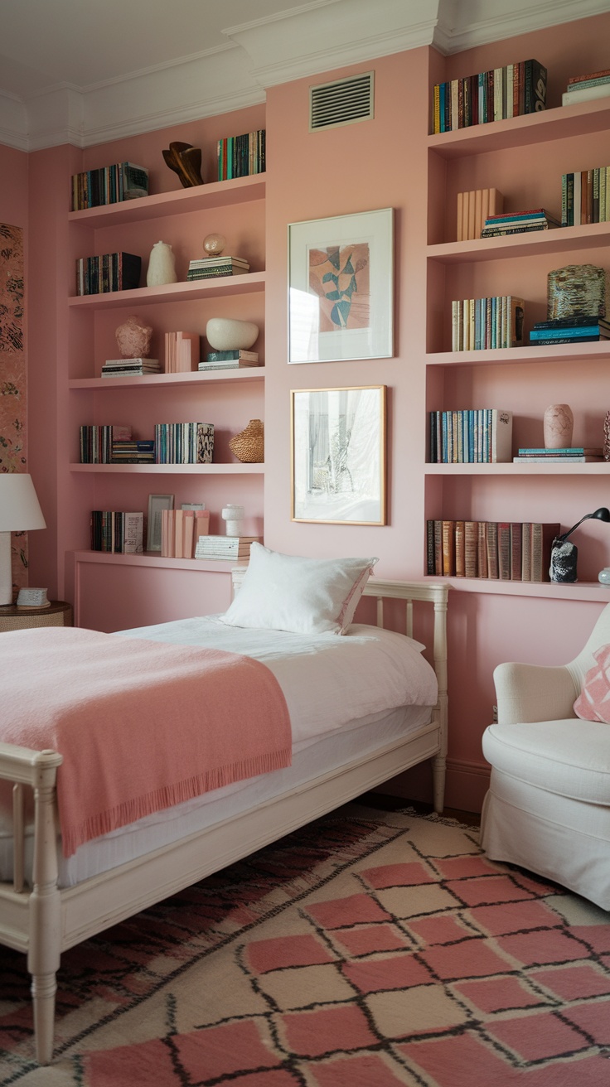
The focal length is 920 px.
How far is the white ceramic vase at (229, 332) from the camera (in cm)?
399.2
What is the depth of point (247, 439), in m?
3.977
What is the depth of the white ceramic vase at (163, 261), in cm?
419.9
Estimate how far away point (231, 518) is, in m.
4.043
